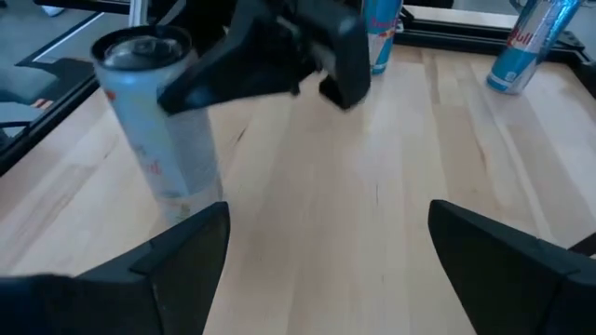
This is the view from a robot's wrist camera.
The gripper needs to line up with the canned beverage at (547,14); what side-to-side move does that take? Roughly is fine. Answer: Right 29 cm
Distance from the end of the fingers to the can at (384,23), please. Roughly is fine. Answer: 37 cm
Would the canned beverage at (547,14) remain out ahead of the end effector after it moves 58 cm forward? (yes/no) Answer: No
